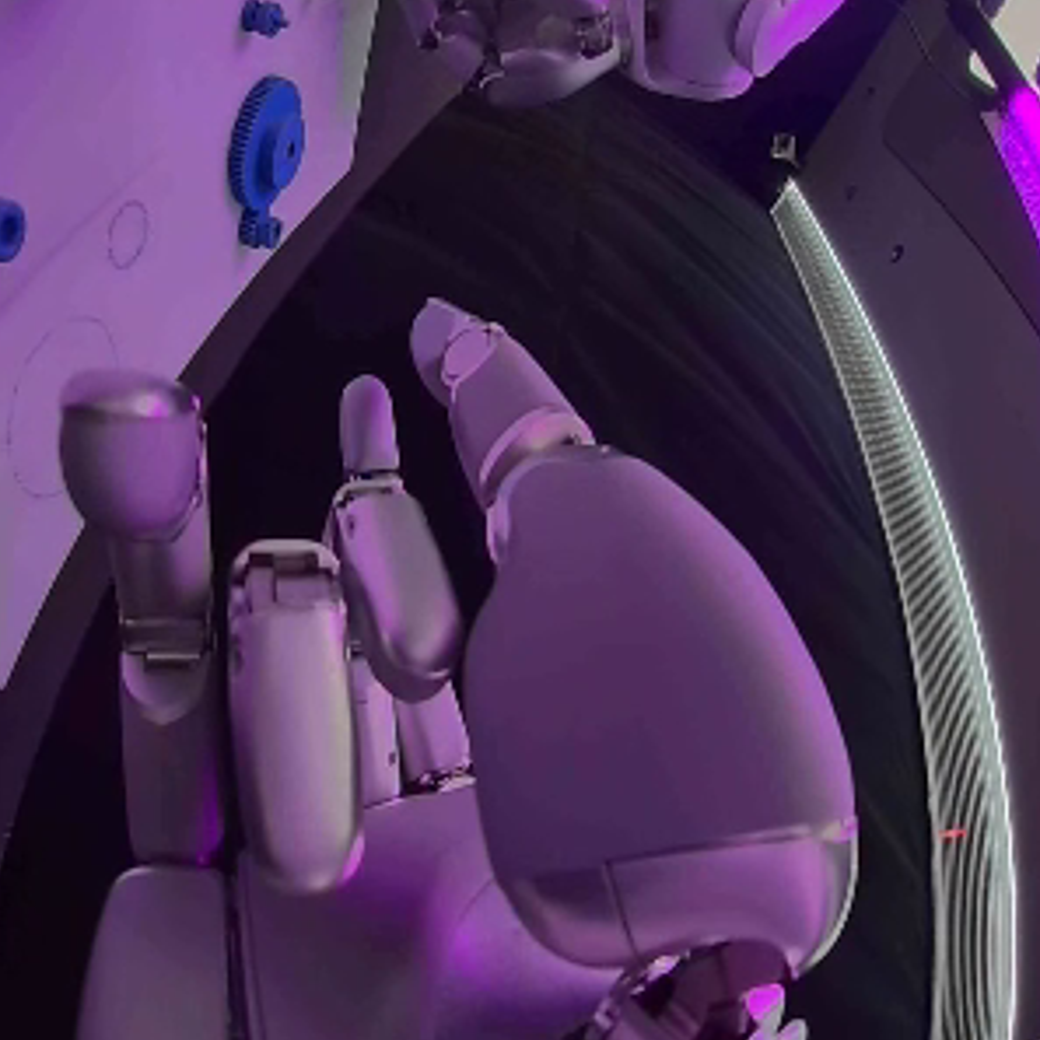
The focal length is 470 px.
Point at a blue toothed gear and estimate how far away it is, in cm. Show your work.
Location: (264, 148)
Edges: (266, 78), (266, 246)
Apparent size = 246 - 78 = 168 px
True size ≈ 7.6 cm
Distance = focal length × true size / apparent size = 470 × 7.6 / 168 = 21.3 cm
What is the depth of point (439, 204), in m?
1.02
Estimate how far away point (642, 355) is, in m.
1.06
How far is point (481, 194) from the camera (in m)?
1.11
